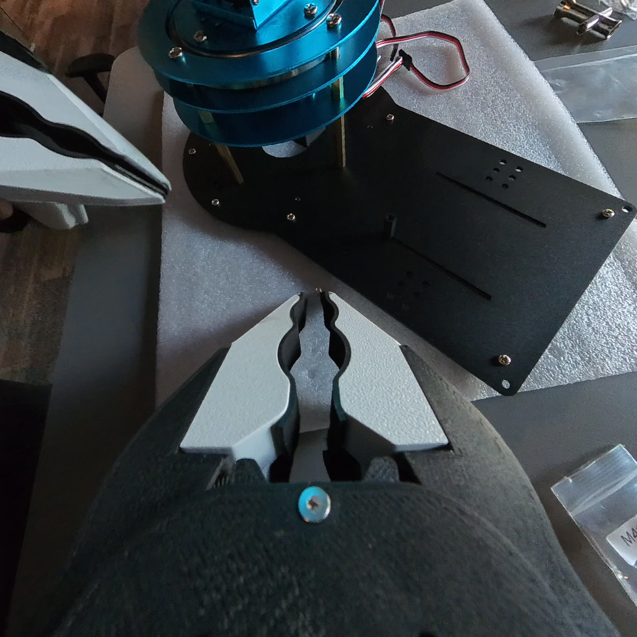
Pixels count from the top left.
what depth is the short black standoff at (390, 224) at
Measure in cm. 14.5 centimeters.
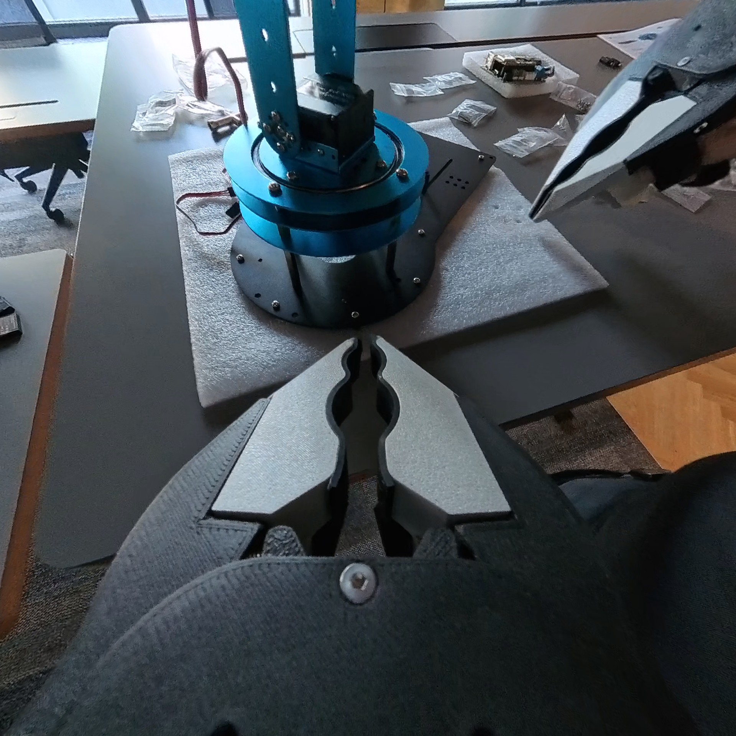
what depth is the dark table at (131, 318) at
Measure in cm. 21.4 centimeters.
